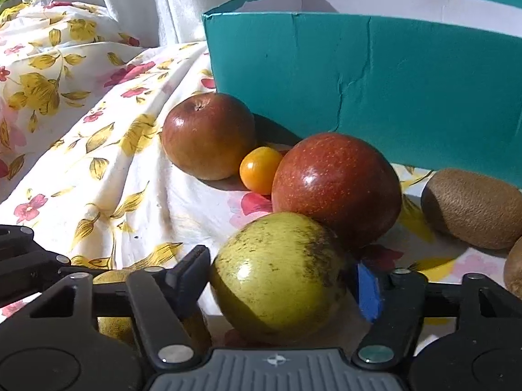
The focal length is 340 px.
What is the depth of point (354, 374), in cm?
5.0
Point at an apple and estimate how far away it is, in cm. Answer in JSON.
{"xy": [207, 136], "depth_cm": 21.4}
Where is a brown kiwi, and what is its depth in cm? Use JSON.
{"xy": [482, 210], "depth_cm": 15.4}
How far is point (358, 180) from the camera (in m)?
0.150
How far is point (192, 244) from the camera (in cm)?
20.2
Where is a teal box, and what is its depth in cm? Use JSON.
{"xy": [442, 75], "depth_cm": 17.8}
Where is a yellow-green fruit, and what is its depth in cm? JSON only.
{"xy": [277, 284], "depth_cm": 10.5}
